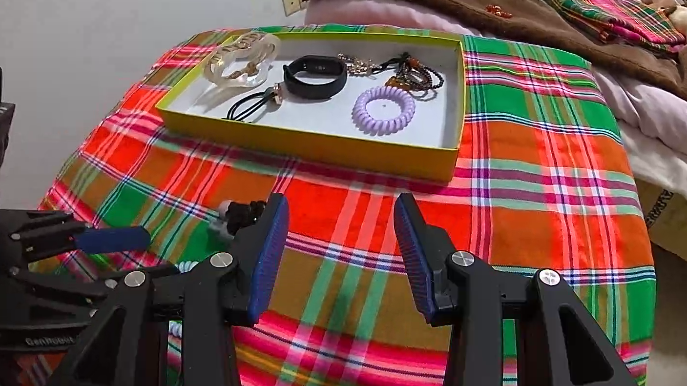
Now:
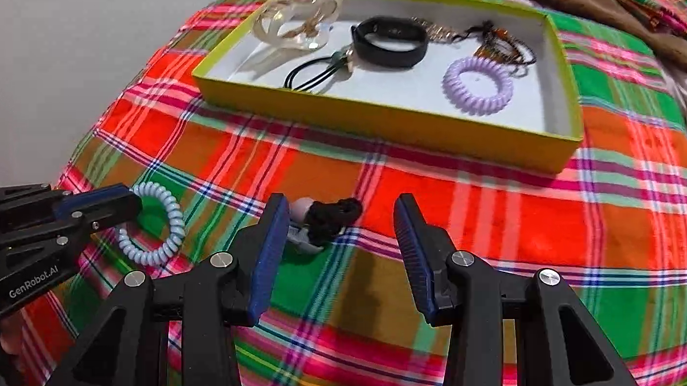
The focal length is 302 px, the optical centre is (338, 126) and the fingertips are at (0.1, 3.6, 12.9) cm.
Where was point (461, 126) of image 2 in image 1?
[359, 144]
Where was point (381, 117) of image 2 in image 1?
[296, 140]
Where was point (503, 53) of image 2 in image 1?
[412, 80]
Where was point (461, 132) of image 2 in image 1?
[360, 150]
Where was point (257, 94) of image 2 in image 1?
[205, 124]
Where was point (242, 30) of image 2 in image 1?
[196, 71]
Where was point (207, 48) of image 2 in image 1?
[172, 84]
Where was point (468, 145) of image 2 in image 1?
[366, 160]
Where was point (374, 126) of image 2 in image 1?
[290, 147]
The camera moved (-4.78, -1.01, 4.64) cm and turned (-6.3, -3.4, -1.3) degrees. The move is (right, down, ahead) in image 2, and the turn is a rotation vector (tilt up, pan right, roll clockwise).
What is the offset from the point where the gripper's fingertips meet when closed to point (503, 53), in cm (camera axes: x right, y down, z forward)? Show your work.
Same point in image 1: (412, 80)
Lens distortion: too large to triangulate
Estimated depth ≈ 21.2 cm
Right of the camera ≈ 13.3 cm
Down from the camera ≈ -5.9 cm
From the fingertips = (right, down, depth) − fingertips = (13.3, -5.9, 21.2) − (0.1, 3.6, 12.9) = (13.2, -9.5, 8.3) cm
Between the fingers? no
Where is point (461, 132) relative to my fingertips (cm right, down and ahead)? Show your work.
Same point in image 1: (360, 150)
Lens distortion: too large to triangulate
Estimated depth ≈ 15.5 cm
Right of the camera ≈ 6.7 cm
Down from the camera ≈ 0.3 cm
From the fingertips = (right, down, depth) − fingertips = (6.7, 0.3, 15.5) − (0.1, 3.6, 12.9) = (6.6, -3.3, 2.6) cm
Between the fingers? no
